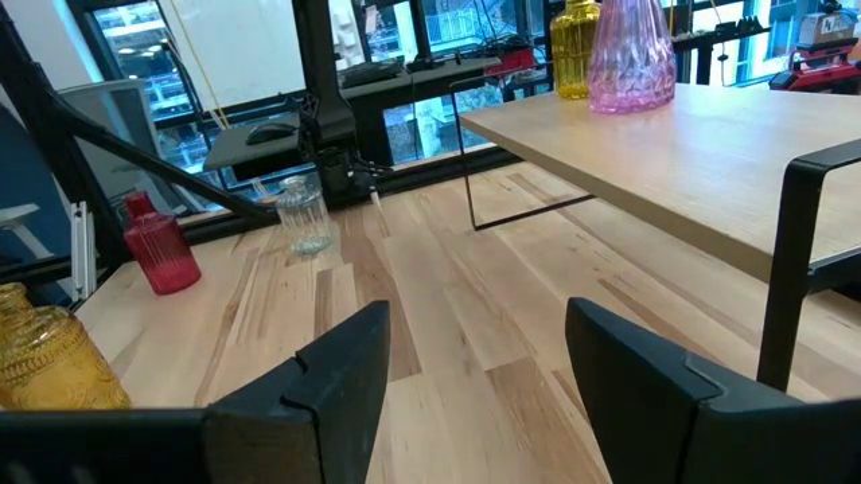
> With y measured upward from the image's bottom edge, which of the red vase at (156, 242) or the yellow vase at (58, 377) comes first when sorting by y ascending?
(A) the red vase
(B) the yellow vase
(B)
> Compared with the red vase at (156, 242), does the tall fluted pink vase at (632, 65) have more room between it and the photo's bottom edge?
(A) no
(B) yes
(B)
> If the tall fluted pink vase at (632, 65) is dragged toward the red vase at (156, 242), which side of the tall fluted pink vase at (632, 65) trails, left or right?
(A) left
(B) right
(B)
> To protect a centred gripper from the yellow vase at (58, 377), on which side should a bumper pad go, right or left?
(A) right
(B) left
(B)
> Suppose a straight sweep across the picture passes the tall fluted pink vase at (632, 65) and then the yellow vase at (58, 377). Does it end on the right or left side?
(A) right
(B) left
(B)
